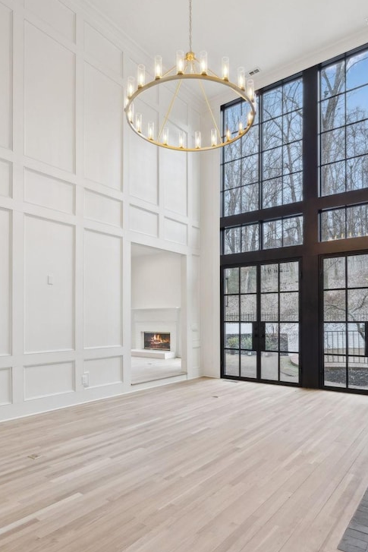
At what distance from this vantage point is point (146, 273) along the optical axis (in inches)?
473

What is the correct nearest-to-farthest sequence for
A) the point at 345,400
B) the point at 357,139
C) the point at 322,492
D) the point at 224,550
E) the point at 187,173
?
the point at 224,550, the point at 322,492, the point at 345,400, the point at 357,139, the point at 187,173

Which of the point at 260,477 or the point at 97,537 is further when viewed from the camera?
the point at 260,477

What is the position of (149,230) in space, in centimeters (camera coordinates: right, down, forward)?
(-61, -79, 677)

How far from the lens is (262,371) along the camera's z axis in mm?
6751

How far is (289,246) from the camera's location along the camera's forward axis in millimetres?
6696

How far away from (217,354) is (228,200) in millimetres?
3165

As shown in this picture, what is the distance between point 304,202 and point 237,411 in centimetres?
385

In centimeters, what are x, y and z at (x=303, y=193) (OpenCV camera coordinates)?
(213, -143, 659)

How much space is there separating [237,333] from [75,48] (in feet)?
17.5

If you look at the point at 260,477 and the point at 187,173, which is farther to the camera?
the point at 187,173

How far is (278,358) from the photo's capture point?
658 centimetres

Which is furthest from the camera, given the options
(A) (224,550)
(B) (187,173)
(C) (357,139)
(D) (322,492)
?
(B) (187,173)

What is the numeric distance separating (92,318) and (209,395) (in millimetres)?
2177

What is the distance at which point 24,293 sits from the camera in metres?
4.82

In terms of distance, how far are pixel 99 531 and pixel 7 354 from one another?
10.0ft

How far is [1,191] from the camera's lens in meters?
4.75

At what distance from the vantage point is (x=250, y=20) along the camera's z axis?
20.4ft

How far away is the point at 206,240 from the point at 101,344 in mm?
3295

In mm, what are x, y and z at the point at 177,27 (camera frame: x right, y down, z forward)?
(-81, -3999, 6402)

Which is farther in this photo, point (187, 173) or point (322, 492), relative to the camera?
point (187, 173)

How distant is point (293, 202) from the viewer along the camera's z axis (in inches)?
266

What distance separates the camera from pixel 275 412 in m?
4.62
